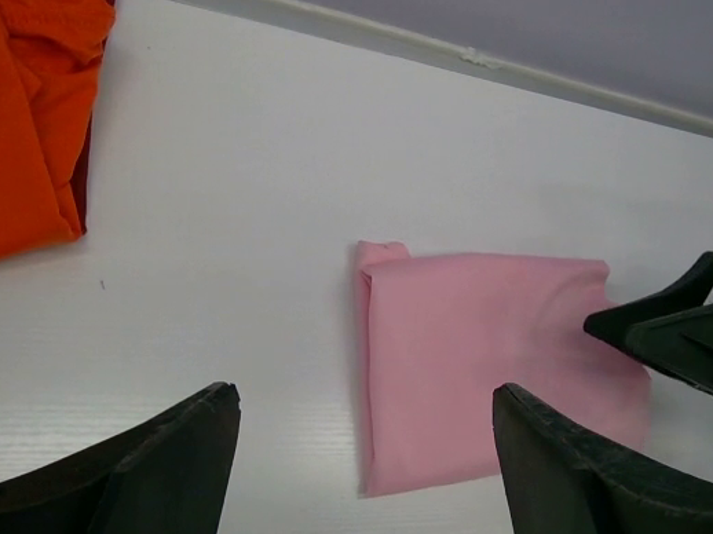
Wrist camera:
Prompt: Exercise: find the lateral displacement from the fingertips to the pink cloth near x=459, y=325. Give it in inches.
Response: Right: 2.4 inches.

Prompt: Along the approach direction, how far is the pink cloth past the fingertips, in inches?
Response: 7.3 inches.

